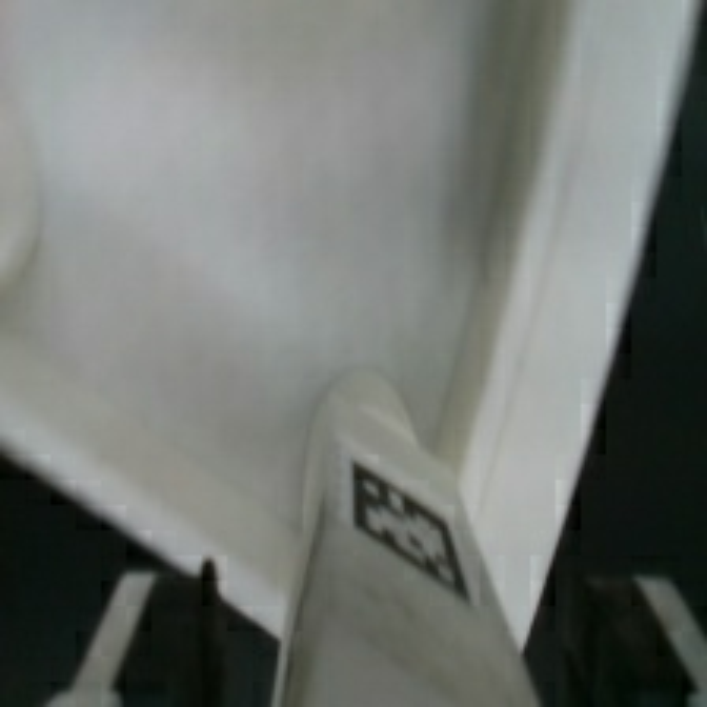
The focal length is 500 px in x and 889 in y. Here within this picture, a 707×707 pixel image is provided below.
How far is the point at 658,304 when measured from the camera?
0.504 feet

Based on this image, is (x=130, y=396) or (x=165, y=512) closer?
(x=165, y=512)

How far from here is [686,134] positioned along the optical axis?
149 mm

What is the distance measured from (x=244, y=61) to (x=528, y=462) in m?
0.096

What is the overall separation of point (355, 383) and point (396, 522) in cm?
5.8

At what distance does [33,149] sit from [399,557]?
121mm

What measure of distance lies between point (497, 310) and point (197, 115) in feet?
0.282

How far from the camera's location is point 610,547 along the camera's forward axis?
160 mm

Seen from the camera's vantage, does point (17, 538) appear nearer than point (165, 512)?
No

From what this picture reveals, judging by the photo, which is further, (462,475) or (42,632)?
(42,632)

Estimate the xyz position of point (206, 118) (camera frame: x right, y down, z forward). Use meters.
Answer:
(-0.042, -0.036, 0.138)

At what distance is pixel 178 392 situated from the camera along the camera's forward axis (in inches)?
5.67

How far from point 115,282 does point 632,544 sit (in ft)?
0.537

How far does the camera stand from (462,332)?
0.147m

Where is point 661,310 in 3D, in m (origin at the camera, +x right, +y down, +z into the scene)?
(0.093, -0.006, 0.154)

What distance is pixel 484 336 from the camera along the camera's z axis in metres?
0.130

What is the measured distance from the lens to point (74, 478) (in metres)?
0.118

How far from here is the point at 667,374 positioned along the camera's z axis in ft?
0.511

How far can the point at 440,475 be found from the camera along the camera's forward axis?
0.351 ft

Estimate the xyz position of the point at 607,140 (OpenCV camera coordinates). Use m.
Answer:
(0.059, -0.028, 0.120)

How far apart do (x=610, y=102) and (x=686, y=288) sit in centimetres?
5.8
